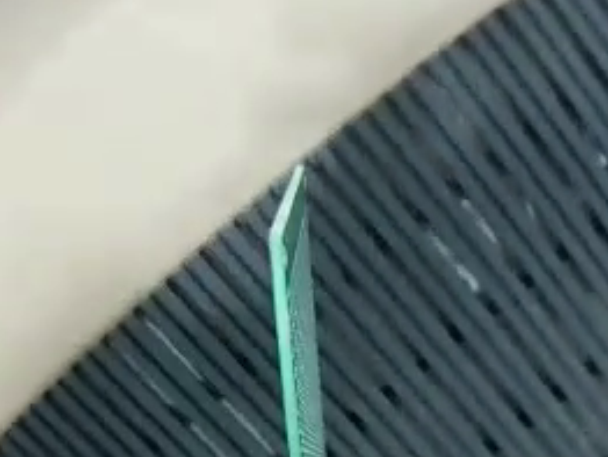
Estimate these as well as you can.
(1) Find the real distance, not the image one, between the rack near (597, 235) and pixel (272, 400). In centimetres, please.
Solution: ~12.8 centimetres.
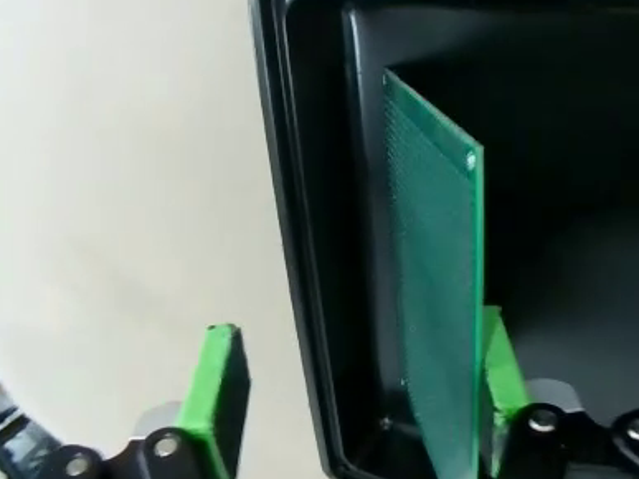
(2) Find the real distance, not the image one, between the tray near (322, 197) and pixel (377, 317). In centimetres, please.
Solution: ~5.7 centimetres.
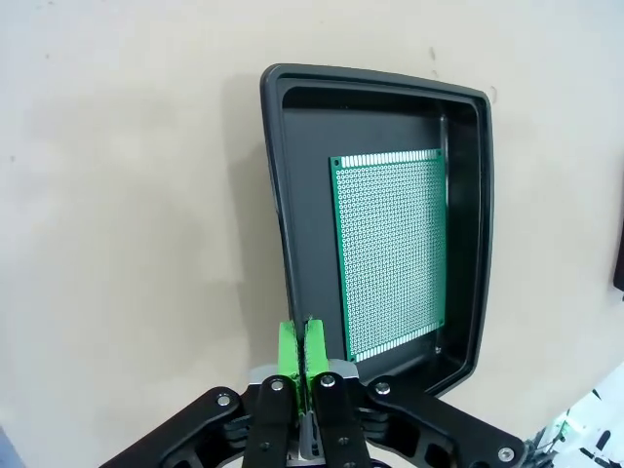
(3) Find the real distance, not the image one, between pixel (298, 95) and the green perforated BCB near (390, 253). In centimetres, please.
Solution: ~9.3 centimetres.
